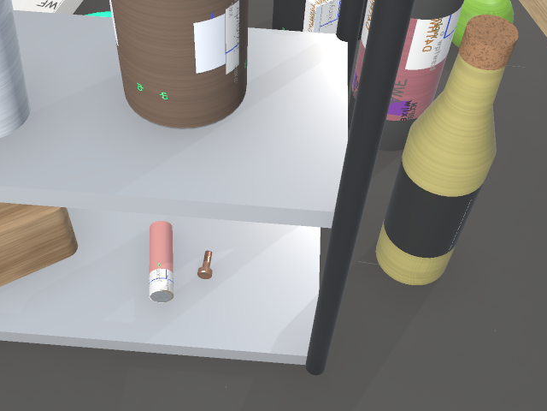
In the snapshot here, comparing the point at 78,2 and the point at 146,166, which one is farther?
the point at 78,2

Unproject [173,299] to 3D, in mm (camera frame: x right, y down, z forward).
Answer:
(-76, 72, 530)

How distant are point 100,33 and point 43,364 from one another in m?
0.24

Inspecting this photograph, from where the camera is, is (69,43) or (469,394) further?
(469,394)

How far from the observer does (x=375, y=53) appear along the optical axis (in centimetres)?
27.8

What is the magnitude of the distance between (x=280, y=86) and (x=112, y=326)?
0.22 meters

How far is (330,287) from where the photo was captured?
0.42 meters

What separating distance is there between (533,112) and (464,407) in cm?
33.3

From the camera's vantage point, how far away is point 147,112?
0.40 metres

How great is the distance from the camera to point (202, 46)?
1.164ft

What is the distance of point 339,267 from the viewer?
399 millimetres

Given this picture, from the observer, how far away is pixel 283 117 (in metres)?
0.41

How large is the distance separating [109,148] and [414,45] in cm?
28.3

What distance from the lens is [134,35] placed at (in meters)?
0.35

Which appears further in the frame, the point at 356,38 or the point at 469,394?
the point at 469,394

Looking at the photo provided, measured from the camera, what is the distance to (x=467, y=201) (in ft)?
1.59

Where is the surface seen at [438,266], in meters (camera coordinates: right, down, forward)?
(0.130, 0.048, 0.549)
